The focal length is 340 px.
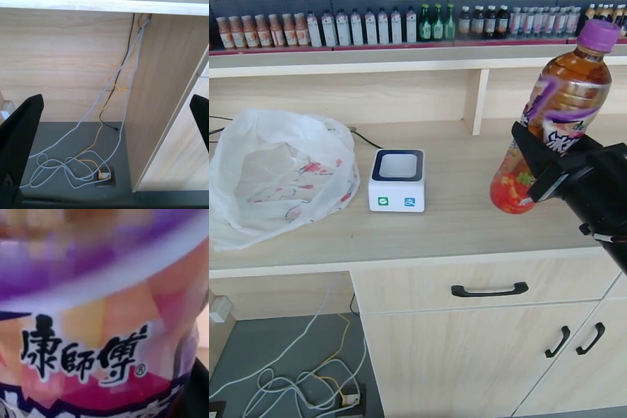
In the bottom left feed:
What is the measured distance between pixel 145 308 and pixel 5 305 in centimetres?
2.7

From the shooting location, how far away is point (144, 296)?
0.221 ft

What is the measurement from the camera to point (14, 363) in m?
0.072

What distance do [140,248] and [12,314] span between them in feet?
0.088

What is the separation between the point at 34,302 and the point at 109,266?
0.051 feet

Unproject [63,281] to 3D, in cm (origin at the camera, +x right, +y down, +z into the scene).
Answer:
(-0.8, -0.6, 6.3)

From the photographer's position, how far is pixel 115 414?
0.080 metres

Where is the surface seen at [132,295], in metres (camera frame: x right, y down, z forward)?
(0.005, -0.003, 0.067)

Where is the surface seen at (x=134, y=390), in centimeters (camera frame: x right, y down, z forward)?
(0.6, 1.7, 7.8)

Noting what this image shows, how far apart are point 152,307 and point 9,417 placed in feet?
0.143

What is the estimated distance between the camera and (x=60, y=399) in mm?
75

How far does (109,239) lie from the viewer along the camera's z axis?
6.0cm

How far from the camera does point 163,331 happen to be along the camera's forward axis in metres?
0.074

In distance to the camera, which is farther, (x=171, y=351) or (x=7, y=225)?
(x=171, y=351)

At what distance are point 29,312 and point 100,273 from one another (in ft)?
0.052

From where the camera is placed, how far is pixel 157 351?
0.076m

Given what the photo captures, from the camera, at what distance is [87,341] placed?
6.9cm

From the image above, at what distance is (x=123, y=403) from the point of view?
0.259 ft

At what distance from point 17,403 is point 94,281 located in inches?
1.40
